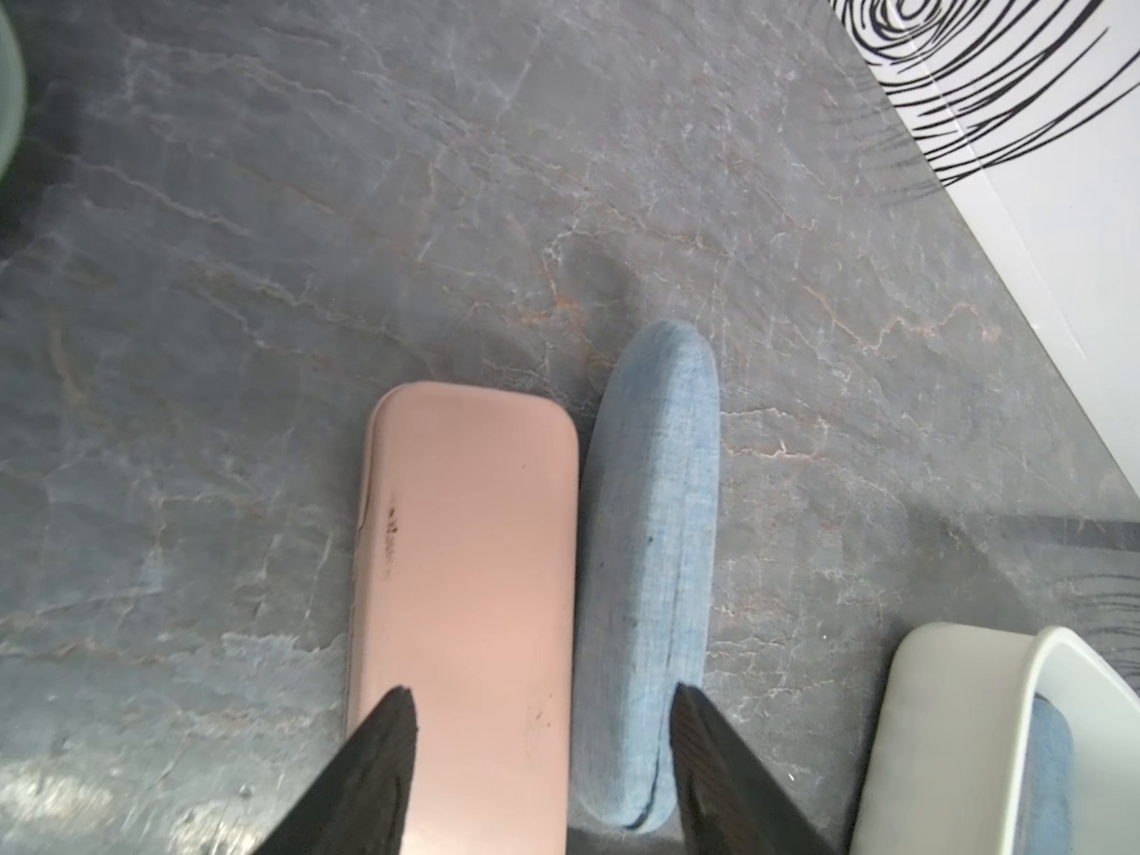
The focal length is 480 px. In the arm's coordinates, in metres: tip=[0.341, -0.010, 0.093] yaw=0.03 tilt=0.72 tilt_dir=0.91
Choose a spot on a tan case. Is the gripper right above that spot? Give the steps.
Tan case: at (462, 610)
Going straight down, the gripper lands at: (454, 622)
Gap right in the picture ≈ 0.003 m
Gap up in the picture ≈ 0.003 m
Picture right, in the arm's axes = (cos(yaw), sin(yaw)) = (cos(0.03), sin(0.03)) = (1.000, 0.030)
Picture up, in the arm's axes = (-sin(yaw), cos(yaw)) = (-0.030, 1.000)
Move = gap right × picture right + gap up × picture up = 0.003 × (1.000, 0.030) + 0.003 × (-0.030, 1.000) = (0.003, 0.003) m
New position = tip + move = (0.341, -0.010) + (0.003, 0.003) = (0.344, -0.007) m
Distance to move = √(0.003² + 0.003²) = 0.004 m
Lined up (within 0.02 m)? 0.004 < 0.02, so yes
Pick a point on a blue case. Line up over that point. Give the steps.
Blue case: at (648, 491)
Going straight down, the gripper lands at: (454, 622)
Gap right in the picture ≈ 0.054 m
Gap up in the picture ≈ 0.036 m
Picture right, in the arm's axes = (cos(yaw), sin(yaw)) = (cos(0.03), sin(0.03)) = (1.000, 0.030)
Picture up, in the arm's axes = (-sin(yaw), cos(yaw)) = (-0.030, 1.000)
Move = gap right × picture right + gap up × picture up = 0.054 × (1.000, 0.030) + 0.036 × (-0.030, 1.000) = (0.053, 0.038) m
New position = tip + move = (0.341, -0.010) + (0.053, 0.038) = (0.394, 0.028) m
Distance to move = √(0.053² + 0.038²) = 0.065 m
Lined up already (within 0.02 m)? 0.065 ≥ 0.02, so no
